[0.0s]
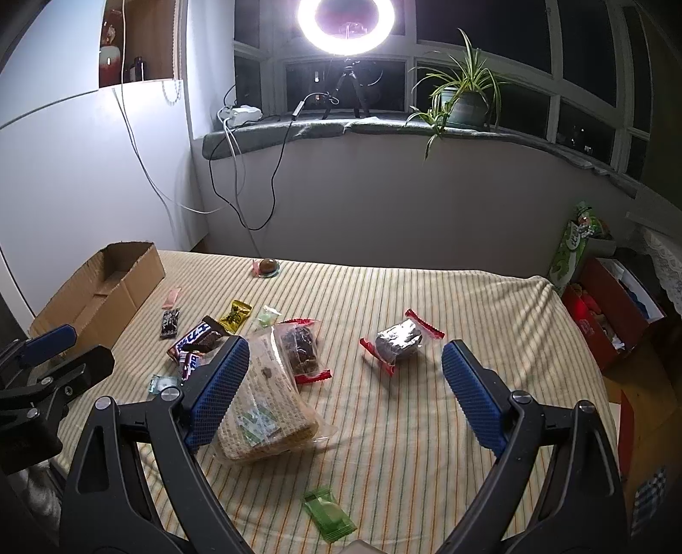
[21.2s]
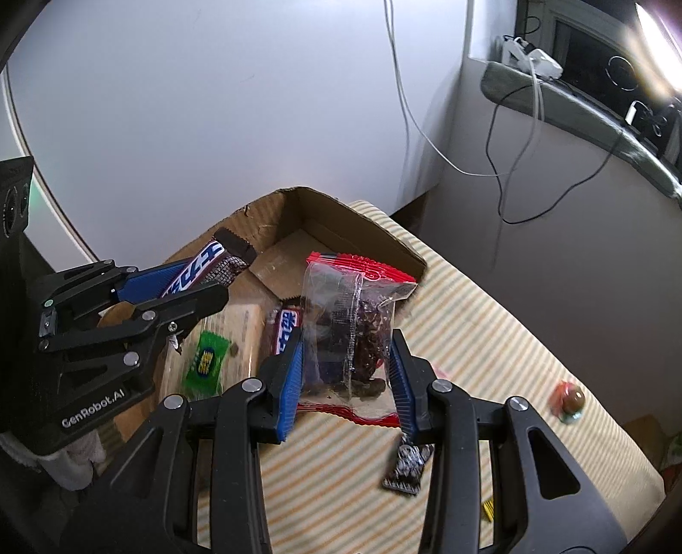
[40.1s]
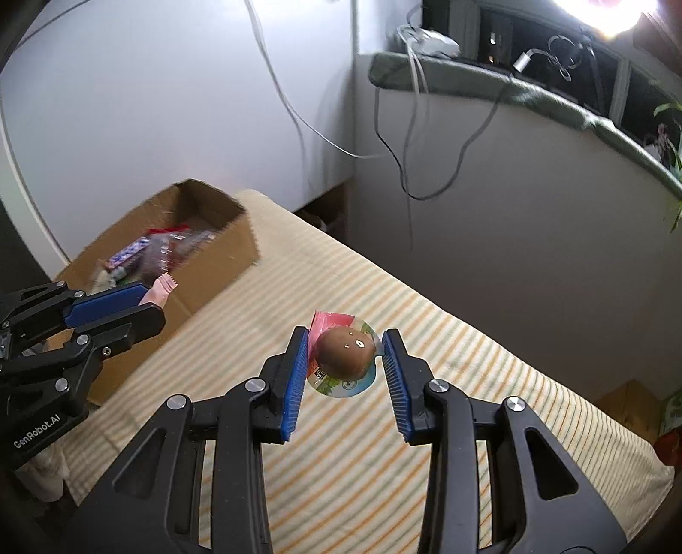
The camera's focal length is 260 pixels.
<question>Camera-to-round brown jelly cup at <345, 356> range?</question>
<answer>11 centimeters</answer>
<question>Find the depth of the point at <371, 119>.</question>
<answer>49 centimeters</answer>
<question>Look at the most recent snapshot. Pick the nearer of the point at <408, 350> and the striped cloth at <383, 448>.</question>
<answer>the striped cloth at <383, 448></answer>
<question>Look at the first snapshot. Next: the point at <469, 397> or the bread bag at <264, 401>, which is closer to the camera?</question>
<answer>the point at <469, 397></answer>
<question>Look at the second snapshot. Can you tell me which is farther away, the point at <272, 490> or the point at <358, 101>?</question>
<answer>the point at <358, 101></answer>
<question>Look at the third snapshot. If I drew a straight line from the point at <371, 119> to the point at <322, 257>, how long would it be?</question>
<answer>39 centimeters</answer>
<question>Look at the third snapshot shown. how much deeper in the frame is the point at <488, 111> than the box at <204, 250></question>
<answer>12 centimeters</answer>
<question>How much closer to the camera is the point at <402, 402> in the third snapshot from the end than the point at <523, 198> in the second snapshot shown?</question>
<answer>19 centimeters</answer>
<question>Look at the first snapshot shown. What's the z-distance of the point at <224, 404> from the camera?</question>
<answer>8 centimeters</answer>
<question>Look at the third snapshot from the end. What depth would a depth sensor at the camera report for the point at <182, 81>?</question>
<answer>49 centimeters</answer>
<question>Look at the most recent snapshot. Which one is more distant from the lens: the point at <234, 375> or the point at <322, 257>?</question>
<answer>the point at <322, 257></answer>
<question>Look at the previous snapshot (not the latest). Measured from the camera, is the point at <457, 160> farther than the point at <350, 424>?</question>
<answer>yes</answer>
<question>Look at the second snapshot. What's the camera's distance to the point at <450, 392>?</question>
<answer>7 centimeters</answer>
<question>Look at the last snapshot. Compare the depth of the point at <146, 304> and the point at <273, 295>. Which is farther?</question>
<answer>the point at <273, 295></answer>
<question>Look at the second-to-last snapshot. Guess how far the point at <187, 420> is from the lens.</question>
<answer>6 centimeters</answer>
